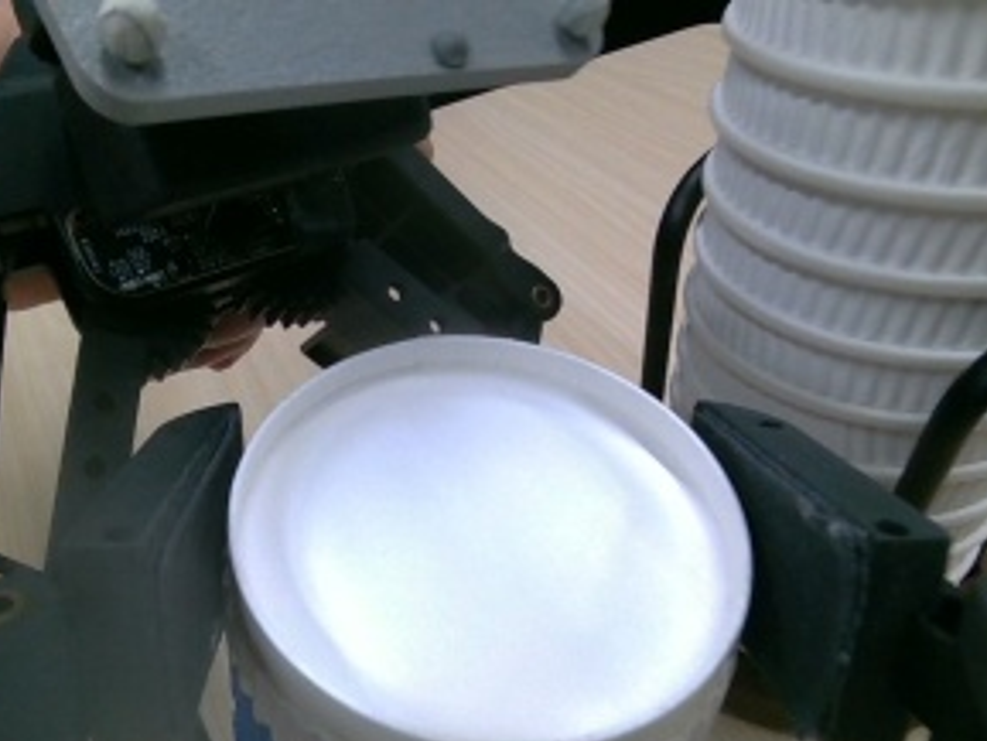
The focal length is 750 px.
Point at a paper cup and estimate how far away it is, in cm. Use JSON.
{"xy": [486, 527], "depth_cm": 7.5}
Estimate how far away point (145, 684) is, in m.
0.069
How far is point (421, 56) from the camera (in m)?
0.077
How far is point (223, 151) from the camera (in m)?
0.090
